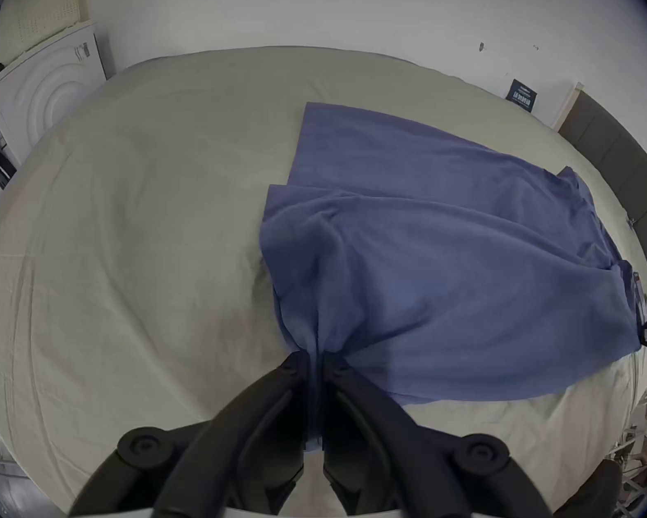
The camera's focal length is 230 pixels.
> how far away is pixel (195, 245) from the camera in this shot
The z-distance from the camera to pixel (195, 245) is 14.5 centimeters.
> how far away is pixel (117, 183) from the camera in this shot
The z-distance from the camera to pixel (117, 183) is 16.9 centimeters.
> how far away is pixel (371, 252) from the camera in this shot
The z-distance from the camera to pixel (371, 252) is 16.2 centimeters.
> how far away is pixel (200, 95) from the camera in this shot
The z-distance from the camera to pixel (200, 95) is 27.8 centimeters.
